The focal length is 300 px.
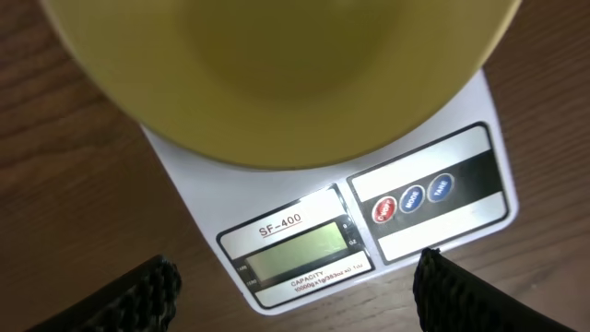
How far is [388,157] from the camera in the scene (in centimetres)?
14.0

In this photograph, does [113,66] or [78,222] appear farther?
[78,222]

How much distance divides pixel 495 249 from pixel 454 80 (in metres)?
0.135

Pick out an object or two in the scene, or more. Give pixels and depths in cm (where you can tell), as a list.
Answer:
- bowl [276,64]
- LCD [300,256]: 15.7 cm

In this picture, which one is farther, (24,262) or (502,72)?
(24,262)

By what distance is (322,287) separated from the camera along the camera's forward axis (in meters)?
0.164

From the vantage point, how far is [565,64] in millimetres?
147

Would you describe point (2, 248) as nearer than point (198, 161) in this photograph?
No

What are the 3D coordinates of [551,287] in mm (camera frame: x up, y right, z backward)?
(-71, 149, -174)

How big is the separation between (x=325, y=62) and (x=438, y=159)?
70 mm

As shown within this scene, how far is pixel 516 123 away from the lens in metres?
0.155

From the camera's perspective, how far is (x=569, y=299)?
175mm

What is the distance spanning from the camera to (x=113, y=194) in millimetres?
174

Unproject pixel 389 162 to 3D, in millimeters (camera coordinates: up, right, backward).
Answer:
(2, 43, -141)

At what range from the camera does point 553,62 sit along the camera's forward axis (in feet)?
0.484

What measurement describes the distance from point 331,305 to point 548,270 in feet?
0.420

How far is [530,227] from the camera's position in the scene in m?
0.167

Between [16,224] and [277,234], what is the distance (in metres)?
0.164
